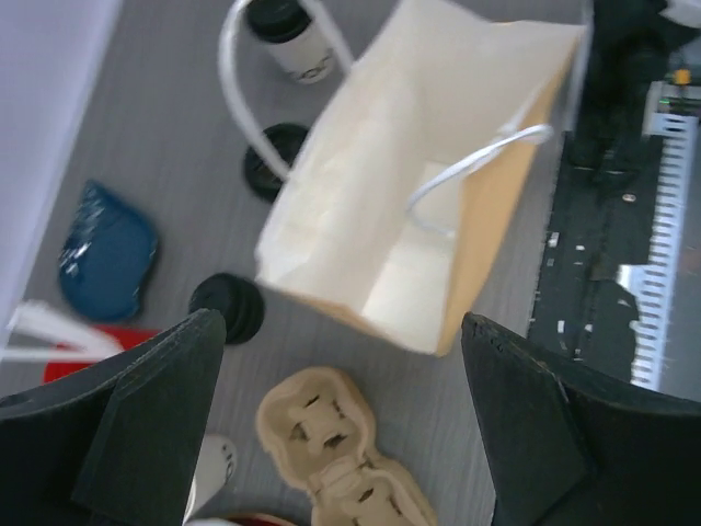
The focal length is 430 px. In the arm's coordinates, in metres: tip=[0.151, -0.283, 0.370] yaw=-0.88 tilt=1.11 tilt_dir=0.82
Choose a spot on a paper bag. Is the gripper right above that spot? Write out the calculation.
Paper bag: at (344, 246)
Going straight down, the gripper lands at: (423, 346)
Error right in the image ≈ -0.047 m
Error up in the image ≈ 0.075 m
Image right, in the arm's axes = (cos(yaw), sin(yaw)) = (cos(-0.88), sin(-0.88)) = (0.637, -0.771)
Image up, in the arm's axes = (-sin(yaw), cos(yaw)) = (0.771, 0.637)
Move = error right × image right + error up × image up = -0.047 × (0.637, -0.771) + 0.075 × (0.771, 0.637) = (0.028, 0.084) m
Goal = tip + move = (0.151, -0.283) + (0.028, 0.084) = (0.179, -0.199) m
Distance to move = √(0.028² + 0.084²) = 0.089 m
Lined up (within 0.02 m)? 0.089 ≥ 0.02, so no
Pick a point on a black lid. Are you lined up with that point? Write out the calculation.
Black lid: at (276, 21)
Going straight down, the gripper lands at: (423, 346)
Error right in the image ≈ -0.136 m
Error up in the image ≈ 0.349 m
Image right, in the arm's axes = (cos(yaw), sin(yaw)) = (cos(-0.88), sin(-0.88)) = (0.637, -0.771)
Image up, in the arm's axes = (-sin(yaw), cos(yaw)) = (0.771, 0.637)
Move = error right × image right + error up × image up = -0.136 × (0.637, -0.771) + 0.349 × (0.771, 0.637) = (0.182, 0.327) m
Goal = tip + move = (0.151, -0.283) + (0.182, 0.327) = (0.333, 0.044) m
Distance to move = √(0.182² + 0.327²) = 0.374 m
Lined up (within 0.02 m)? 0.374 ≥ 0.02, so no
